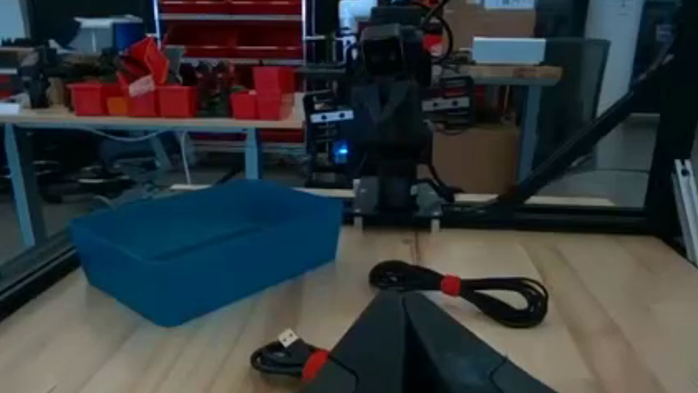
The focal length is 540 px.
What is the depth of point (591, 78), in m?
2.925
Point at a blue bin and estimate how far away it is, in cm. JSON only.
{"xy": [242, 242], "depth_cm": 52.8}
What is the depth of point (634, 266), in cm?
65.7
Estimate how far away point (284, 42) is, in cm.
422.1
